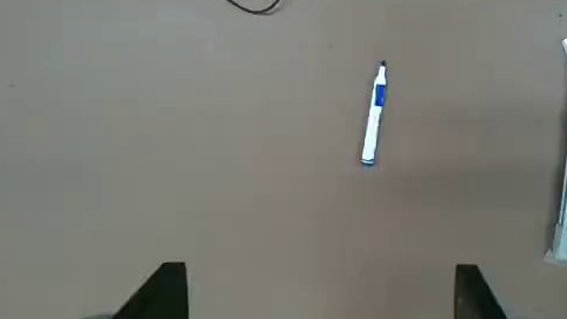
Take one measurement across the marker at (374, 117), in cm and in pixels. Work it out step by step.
True size ≈ 13.9 cm
Opposite edges: (367, 165), (384, 61)
Apparent size = √((384 − 367)² + (165 − 61)²) = 105 px
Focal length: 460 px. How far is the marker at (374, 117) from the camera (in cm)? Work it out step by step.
Depth = focal length × true size / apparent size = 460 × 13.9 / 105 = 60.9 cm
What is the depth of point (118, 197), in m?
0.615
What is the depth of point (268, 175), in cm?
61.2
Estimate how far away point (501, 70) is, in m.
0.596
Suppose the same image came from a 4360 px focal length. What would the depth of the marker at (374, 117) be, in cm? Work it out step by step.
Depth = focal length × true size / apparent size = 4360 × 13.9 / 105 = 577.2 cm
